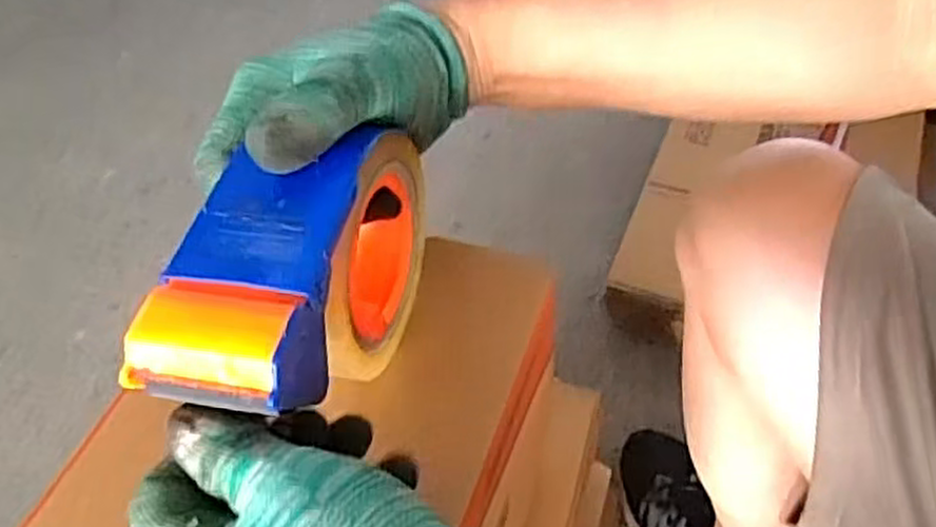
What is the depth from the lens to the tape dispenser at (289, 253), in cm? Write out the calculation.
Opposite edges: (138, 309), (412, 307)
True span across the line of sight ≈ 11.4 cm
Span in pixels = √((412 - 138)² + (309 - 307)²) = 274 px
Focal length ≈ 800 px
Depth = focal length × true span / span in pixels = 800 × 11.4 / 274 = 33.3 cm
